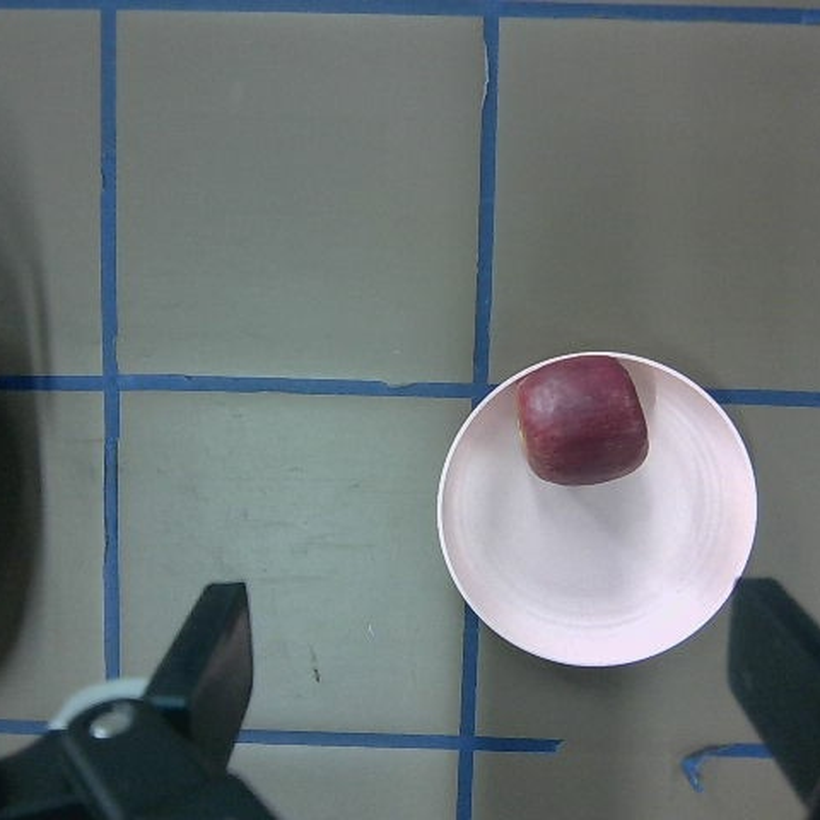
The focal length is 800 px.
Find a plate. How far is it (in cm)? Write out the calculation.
Pixel: (603, 581)
Edge pixels: (438, 509), (755, 509)
Span in pixels = 755 − 438 = 317 px
Actual span ≈ 19.8 cm
Distance from the camera = focal length × actual span / span in pixels = 800 × 19.8 / 317 = 50.0 cm
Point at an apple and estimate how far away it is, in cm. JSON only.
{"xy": [583, 421], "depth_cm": 44.4}
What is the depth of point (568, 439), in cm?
44.7
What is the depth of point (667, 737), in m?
0.538
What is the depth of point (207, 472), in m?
0.525
